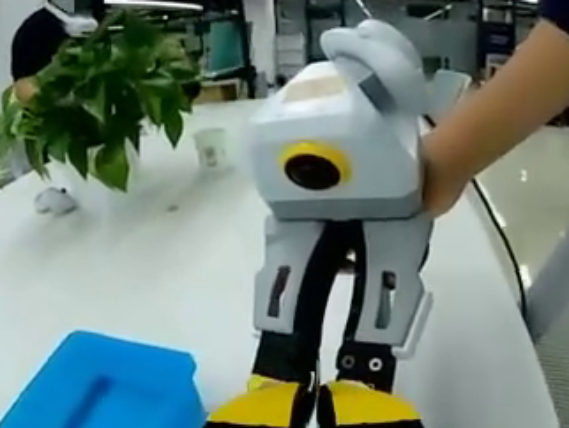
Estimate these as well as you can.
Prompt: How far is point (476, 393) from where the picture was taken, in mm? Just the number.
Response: 234

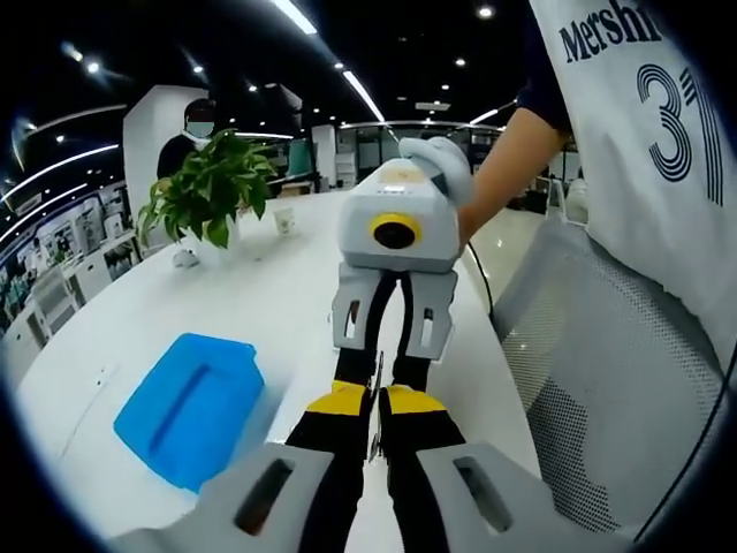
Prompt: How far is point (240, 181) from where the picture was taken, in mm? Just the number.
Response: 456

